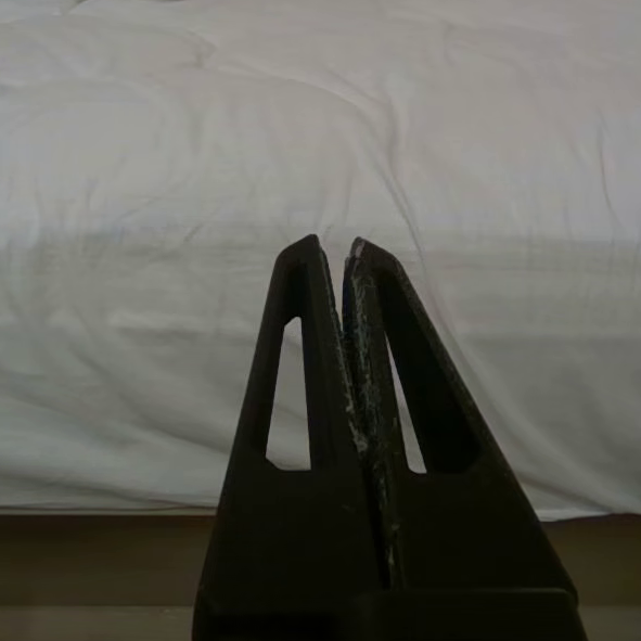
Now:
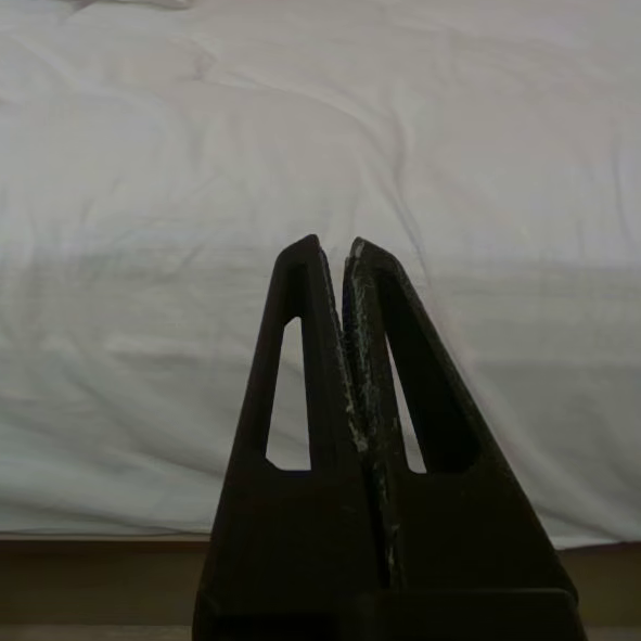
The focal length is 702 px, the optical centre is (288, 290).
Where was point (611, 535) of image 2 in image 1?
[599, 506]
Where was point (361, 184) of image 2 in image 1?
[356, 165]
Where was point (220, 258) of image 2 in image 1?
[220, 235]
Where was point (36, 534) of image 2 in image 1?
[42, 508]
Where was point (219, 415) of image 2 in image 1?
[219, 389]
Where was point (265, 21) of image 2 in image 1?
[262, 11]
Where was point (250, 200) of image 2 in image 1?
[248, 179]
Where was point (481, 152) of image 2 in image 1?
[471, 134]
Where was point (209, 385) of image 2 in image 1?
[210, 359]
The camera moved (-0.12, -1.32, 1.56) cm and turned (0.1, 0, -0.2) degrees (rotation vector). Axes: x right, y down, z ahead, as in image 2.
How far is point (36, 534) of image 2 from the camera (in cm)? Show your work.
In image 1: (42, 508)
Lens distortion: small
Corrected for the turn = (42, 508) rotated by (-0.1, 0, 0.2) degrees = (41, 508)
Disparity in y = 508 - 534 = -26 px
Pixels from centre = 508 - 290 = 218 px
Depth = (focal length × move down - pixels from centre × move ahead) / disparity = (702 × (-1.32) - 218 × 1.56) / (-26) = (-926.64 - 340.08) / (-26) = -1266.72 / (-26) = 48.7 cm
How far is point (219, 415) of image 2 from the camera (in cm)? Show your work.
In image 1: (219, 389)
Lens distortion: small
Corrected for the turn = (219, 389) rotated by (-0.1, 0, 0.2) degrees = (219, 390)
Disparity in y = 390 - 415 = -25 px
Pixels from centre = 390 - 290 = 100 px
Depth = (focal length × move down - pixels from centre × move ahead) / disparity = (702 × (-1.32) - 100 × 1.56) / (-25) = (-926.64 - 156) / (-25) = -1082.64 / (-25) = 43.3 cm
